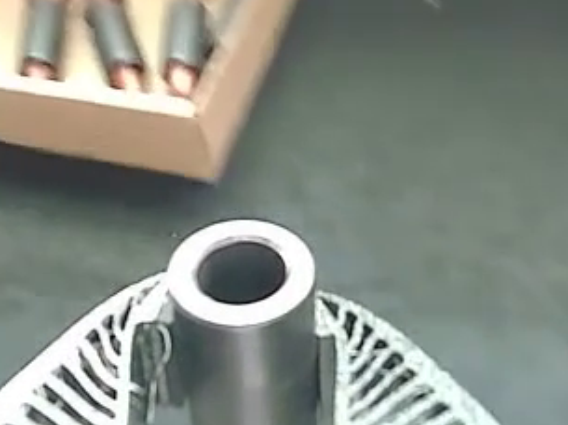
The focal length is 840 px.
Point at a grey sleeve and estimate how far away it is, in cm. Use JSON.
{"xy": [243, 401], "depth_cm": 11.9}
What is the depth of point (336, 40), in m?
0.354
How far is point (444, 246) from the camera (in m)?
0.293
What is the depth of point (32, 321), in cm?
30.0
